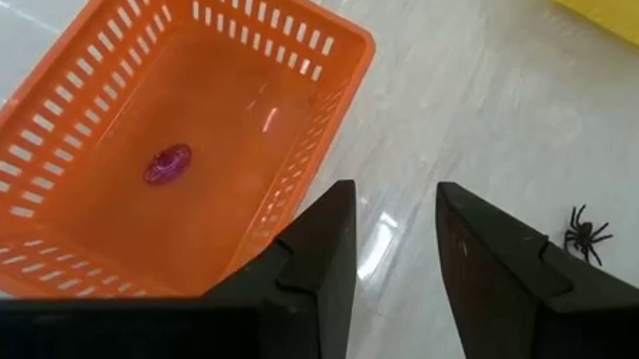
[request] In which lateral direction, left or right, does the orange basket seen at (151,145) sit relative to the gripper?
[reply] left
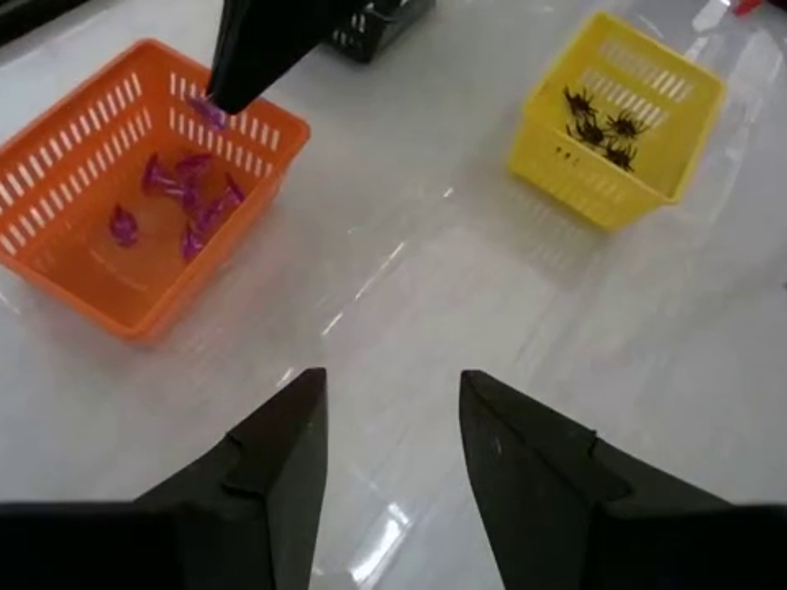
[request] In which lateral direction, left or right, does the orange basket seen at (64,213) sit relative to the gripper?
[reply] left
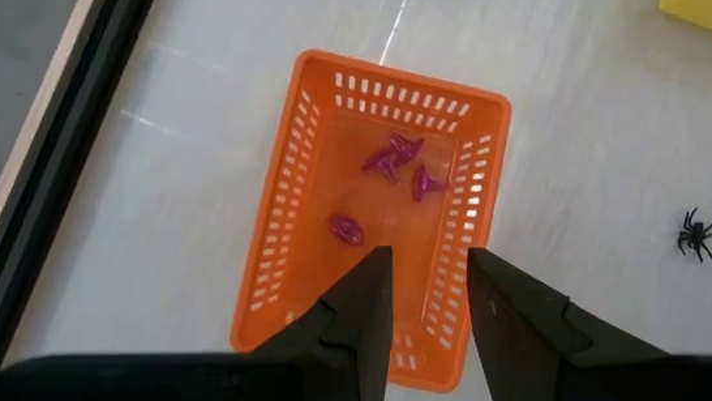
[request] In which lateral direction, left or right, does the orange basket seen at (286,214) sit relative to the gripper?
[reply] left
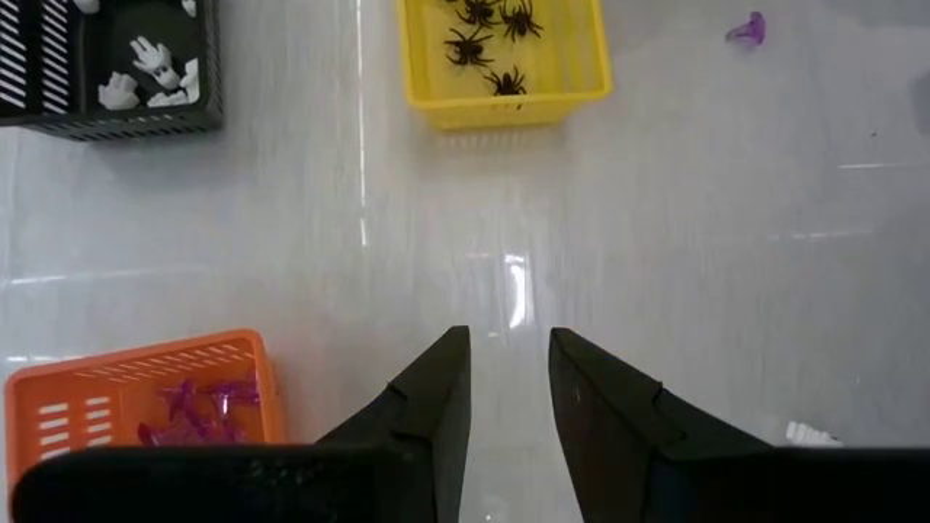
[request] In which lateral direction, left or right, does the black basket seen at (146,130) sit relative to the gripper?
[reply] left
